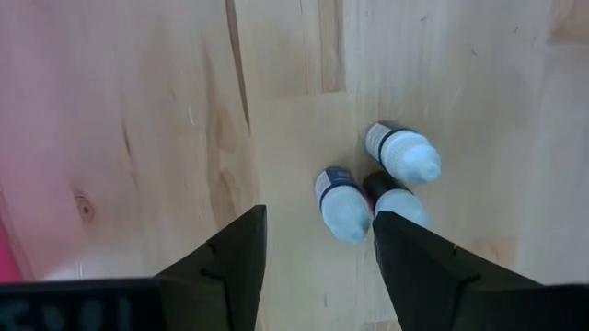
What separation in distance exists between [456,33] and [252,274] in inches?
4.90

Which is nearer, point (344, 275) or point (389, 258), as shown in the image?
point (389, 258)

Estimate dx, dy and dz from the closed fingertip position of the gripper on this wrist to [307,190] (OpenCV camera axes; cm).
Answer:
(-0.5, -0.8, 3.4)

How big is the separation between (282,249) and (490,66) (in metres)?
0.128

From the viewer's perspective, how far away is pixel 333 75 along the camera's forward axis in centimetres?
12.8

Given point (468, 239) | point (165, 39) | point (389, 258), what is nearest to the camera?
point (389, 258)

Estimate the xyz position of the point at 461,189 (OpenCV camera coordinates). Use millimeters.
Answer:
(81, 11, 145)

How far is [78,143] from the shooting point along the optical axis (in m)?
0.133

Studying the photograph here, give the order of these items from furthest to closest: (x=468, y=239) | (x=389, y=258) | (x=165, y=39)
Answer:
1. (x=468, y=239)
2. (x=165, y=39)
3. (x=389, y=258)

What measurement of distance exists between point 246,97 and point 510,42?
116mm

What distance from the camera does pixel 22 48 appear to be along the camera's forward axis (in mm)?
121

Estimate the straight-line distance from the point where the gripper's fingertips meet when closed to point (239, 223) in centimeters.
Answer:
3.4

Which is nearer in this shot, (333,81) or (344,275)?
(333,81)

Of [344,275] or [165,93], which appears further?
[344,275]

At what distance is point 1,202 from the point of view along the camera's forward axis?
14.0 centimetres

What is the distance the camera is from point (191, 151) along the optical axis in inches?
5.35

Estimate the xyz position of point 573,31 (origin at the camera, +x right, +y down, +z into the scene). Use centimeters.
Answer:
(11.7, -5.8, 12.5)

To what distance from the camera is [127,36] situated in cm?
12.1

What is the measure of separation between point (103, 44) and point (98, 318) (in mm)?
123

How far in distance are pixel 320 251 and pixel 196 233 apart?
0.207 ft

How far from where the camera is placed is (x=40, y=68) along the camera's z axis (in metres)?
0.124

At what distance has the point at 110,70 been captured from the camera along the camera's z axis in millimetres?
125

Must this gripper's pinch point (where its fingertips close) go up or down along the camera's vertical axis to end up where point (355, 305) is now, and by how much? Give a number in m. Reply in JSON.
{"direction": "down", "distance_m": 0.057}

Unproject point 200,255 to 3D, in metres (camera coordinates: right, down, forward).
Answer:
(-0.022, 0.020, 0.068)

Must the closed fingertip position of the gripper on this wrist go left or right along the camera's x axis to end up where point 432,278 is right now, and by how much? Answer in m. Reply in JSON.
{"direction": "right", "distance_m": 0.022}

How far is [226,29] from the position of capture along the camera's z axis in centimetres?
12.2

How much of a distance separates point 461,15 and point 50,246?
0.721 ft
